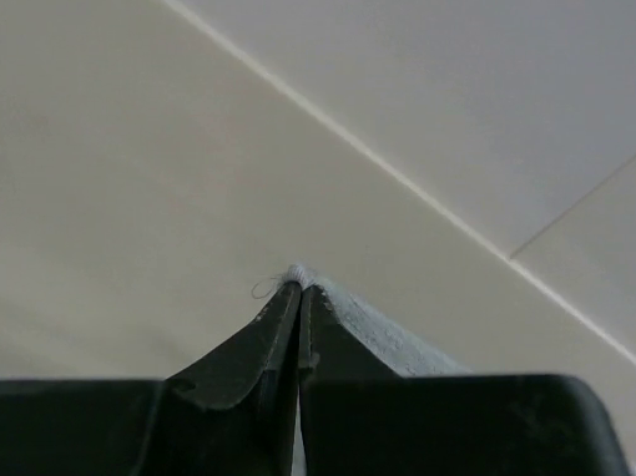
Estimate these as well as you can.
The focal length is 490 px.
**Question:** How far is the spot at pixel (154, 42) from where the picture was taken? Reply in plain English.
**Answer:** About 423 mm from the camera.

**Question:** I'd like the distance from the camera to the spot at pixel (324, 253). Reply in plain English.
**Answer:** The camera is 545 mm from the spot at pixel (324, 253).

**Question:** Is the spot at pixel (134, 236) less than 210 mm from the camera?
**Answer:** Nope.

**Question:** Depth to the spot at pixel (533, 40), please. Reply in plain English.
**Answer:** Looks like 461 mm.

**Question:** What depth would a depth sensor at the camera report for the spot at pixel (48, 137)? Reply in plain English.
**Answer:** Its depth is about 452 mm.

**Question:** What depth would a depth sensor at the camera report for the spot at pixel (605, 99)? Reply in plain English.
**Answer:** Roughly 492 mm from the viewpoint.

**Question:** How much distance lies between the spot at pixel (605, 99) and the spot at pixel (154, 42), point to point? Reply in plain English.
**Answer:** About 442 mm, straight-line.

